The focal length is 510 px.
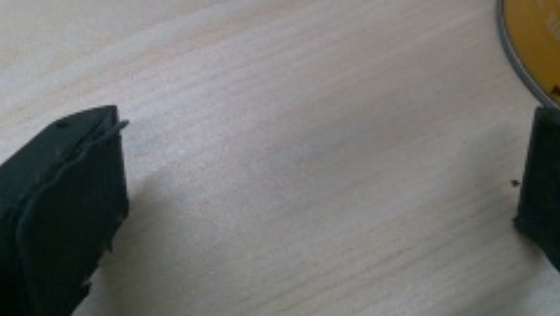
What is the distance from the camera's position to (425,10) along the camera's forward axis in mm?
128

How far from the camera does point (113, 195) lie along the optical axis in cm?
8.9

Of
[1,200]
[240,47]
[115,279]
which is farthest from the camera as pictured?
[240,47]

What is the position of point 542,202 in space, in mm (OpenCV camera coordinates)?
(45, 7, 87)

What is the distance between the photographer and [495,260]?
0.10m

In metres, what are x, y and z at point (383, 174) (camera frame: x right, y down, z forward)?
(0.022, 0.003, 0.111)

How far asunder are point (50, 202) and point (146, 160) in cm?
4.3

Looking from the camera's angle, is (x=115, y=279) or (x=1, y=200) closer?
(x=1, y=200)

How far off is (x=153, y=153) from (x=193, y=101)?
15mm

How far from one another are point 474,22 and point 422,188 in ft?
0.16

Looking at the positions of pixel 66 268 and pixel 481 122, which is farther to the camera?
pixel 481 122

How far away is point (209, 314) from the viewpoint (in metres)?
0.10

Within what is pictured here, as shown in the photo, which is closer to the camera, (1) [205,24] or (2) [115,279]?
(2) [115,279]

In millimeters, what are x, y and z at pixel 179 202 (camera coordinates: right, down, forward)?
(-21, 9, 109)

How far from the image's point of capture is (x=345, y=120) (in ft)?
0.38

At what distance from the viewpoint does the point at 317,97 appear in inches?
4.66

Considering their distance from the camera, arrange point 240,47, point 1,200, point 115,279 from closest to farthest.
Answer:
1. point 1,200
2. point 115,279
3. point 240,47

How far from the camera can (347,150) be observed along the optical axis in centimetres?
11.3

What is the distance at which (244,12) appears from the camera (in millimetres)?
128

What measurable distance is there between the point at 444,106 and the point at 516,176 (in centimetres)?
2.2

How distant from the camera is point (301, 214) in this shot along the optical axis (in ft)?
0.35

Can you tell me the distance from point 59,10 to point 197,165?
58mm
